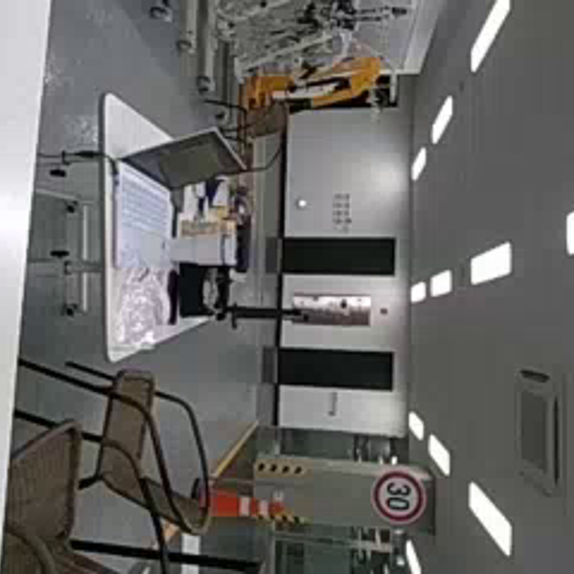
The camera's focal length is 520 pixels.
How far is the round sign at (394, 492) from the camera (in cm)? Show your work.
Physical span ≈ 45.2 cm
Edges: (380, 478), (417, 515)
Span in pixels = √((417 - 380)² + (515 - 478)²) = 52 px
Distance from the camera = focal length × physical span / span in pixels = 520 × 45.2 / 52 = 452.0 cm
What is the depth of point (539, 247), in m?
3.955
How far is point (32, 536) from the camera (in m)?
1.102
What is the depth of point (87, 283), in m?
2.474
